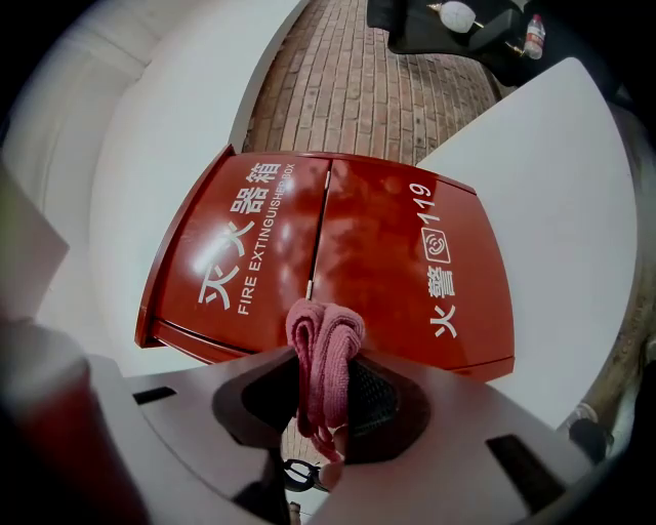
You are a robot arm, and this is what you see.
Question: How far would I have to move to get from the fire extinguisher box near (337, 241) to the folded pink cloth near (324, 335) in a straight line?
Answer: Roughly 10.8cm.

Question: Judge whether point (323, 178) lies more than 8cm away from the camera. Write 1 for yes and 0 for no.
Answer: 1

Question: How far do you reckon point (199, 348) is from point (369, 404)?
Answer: 16.2cm

